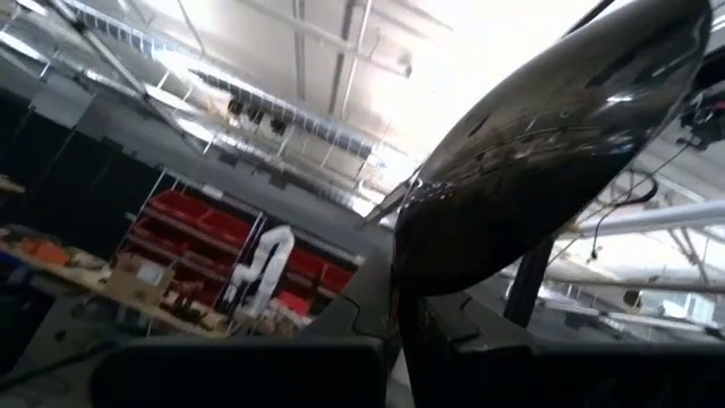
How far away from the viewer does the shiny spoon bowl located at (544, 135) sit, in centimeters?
It's 7.0 cm away.
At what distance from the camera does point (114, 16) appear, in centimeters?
It's about 344.9 cm away.
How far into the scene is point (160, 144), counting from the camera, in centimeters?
465.4 cm, roughly.
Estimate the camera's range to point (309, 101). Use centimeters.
Maybe 383.4 cm.
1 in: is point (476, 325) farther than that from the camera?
yes
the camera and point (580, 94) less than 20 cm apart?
yes
